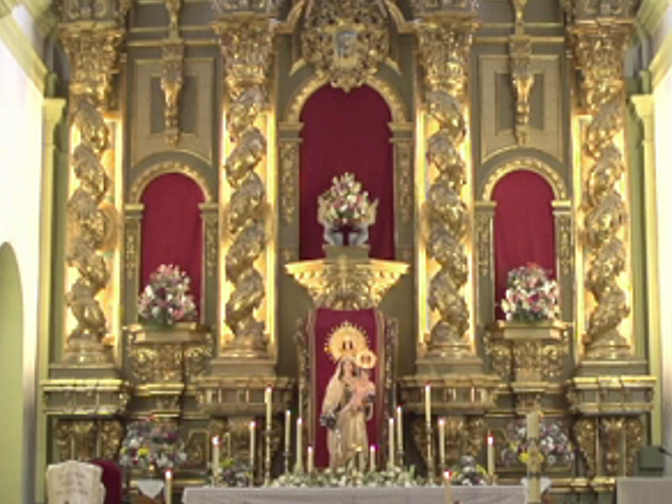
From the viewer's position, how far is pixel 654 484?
1458cm

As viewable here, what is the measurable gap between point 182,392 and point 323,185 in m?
3.06

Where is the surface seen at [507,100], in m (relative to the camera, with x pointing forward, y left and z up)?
(20.10, -2.09, 1.85)

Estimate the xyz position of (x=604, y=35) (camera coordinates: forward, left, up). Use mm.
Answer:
(19571, -3186, 2567)

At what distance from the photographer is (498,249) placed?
64.8ft

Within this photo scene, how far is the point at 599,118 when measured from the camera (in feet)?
64.2

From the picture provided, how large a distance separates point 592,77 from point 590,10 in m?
0.79

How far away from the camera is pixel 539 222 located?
1980cm

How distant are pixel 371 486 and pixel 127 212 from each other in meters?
6.36

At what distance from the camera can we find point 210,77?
20177mm

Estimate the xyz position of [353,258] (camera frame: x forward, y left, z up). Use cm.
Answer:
(1883, -20, -8)

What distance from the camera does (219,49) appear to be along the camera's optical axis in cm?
2012

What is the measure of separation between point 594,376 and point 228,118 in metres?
5.27

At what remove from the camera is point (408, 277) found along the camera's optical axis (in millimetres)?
19626

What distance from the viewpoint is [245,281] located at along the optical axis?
19.3 metres

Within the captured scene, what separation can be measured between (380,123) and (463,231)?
1.79m

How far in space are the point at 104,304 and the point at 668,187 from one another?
6716 millimetres

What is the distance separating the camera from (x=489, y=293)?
19.6m
